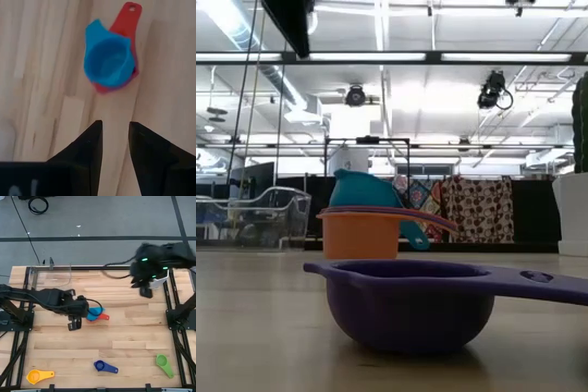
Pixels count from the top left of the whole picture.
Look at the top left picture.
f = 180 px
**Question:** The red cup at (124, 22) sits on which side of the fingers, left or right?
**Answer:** right

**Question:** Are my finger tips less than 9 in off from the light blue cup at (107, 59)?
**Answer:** yep

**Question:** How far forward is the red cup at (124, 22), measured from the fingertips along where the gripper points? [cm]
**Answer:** 19

